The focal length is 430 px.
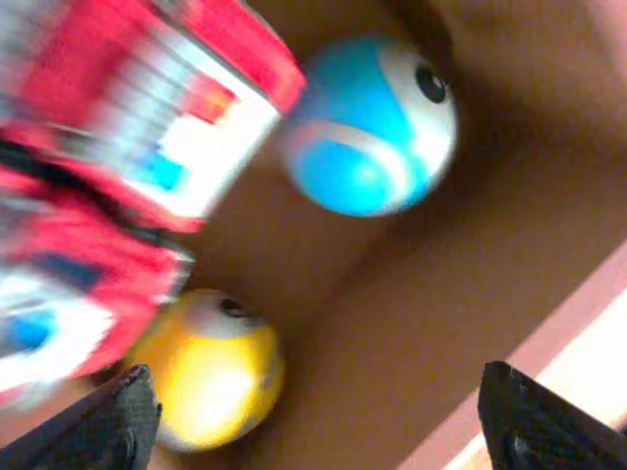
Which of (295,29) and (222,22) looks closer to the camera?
(222,22)

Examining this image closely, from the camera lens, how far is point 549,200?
143 mm

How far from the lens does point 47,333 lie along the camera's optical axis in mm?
108

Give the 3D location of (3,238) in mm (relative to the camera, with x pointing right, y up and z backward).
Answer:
(-75, -1, -103)

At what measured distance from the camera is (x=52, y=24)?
9.0 centimetres

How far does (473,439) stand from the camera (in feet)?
0.39

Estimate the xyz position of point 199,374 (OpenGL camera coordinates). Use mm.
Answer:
(-40, -48, -148)

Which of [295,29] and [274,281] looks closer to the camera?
[295,29]

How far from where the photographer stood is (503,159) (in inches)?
6.87

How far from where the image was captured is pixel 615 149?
12.5 centimetres

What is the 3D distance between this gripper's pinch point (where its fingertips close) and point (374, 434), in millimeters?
60

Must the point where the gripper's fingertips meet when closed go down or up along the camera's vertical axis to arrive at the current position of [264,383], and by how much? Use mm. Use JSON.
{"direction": "down", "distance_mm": 21}

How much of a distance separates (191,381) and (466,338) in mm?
94

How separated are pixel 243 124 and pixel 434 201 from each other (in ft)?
0.41

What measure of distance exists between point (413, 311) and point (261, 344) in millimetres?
59

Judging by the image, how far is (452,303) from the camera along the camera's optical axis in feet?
0.49

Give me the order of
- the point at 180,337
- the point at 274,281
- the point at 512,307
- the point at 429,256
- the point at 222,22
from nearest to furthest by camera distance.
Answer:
the point at 222,22 < the point at 512,307 < the point at 180,337 < the point at 429,256 < the point at 274,281

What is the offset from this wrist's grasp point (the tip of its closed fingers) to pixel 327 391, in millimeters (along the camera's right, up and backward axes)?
(4, -29, -77)

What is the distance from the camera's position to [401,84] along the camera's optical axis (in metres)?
0.13

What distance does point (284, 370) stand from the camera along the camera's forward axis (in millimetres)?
201

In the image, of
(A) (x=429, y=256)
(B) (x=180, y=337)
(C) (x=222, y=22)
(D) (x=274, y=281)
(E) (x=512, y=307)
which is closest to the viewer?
(C) (x=222, y=22)

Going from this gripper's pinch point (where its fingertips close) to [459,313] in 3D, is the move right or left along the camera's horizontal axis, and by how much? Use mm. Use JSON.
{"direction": "right", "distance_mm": 49}

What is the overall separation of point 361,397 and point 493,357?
2.09 inches

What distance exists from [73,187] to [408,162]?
0.10 m

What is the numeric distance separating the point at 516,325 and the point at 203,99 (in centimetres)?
10.7

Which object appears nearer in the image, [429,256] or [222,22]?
[222,22]

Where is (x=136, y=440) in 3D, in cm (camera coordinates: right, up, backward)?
(-3.6, -4.1, -8.5)
